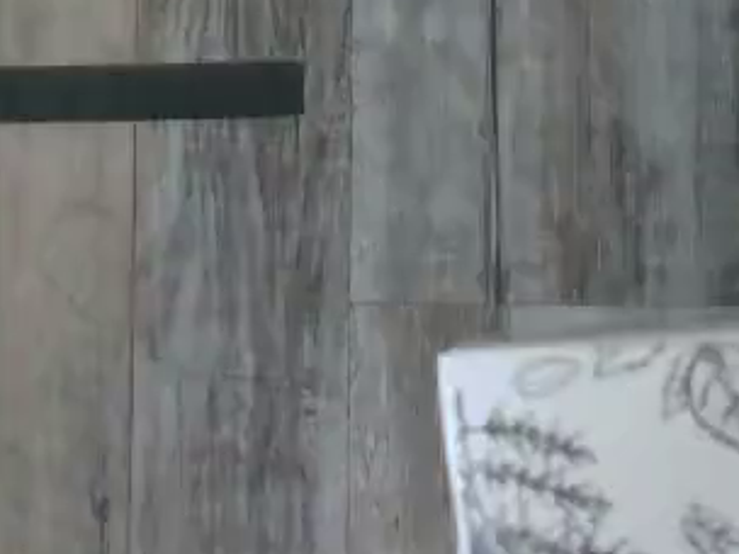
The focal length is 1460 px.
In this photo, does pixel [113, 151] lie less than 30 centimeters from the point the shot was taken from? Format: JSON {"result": false}
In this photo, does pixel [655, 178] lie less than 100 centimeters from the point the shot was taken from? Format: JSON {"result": true}
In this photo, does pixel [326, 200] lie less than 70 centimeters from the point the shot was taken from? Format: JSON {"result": true}
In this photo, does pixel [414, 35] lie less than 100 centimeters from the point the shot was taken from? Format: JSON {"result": true}
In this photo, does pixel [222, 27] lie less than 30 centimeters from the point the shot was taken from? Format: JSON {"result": false}
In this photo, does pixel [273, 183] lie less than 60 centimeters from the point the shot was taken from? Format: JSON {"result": true}
